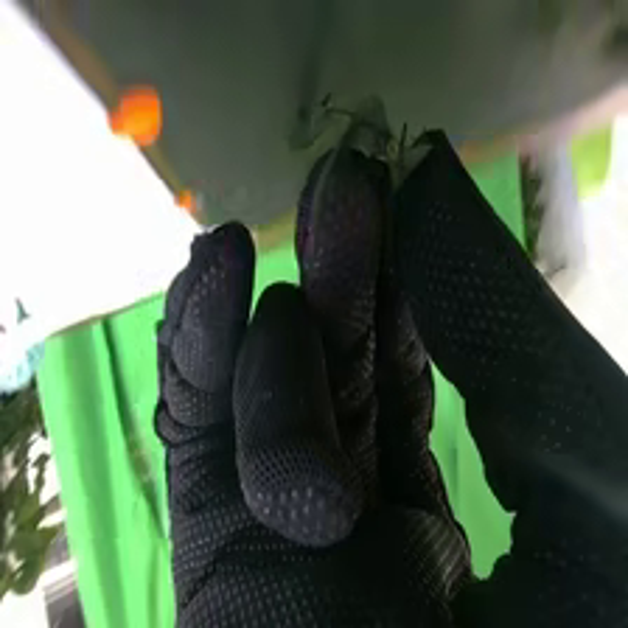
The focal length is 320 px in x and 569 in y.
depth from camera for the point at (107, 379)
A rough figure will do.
120 centimeters.

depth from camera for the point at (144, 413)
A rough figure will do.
123 centimeters.

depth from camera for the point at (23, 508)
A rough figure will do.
235 centimeters.

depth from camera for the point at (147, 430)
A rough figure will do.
123 centimeters.

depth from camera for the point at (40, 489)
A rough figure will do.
240 centimeters.

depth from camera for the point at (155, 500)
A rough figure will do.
125 centimeters.

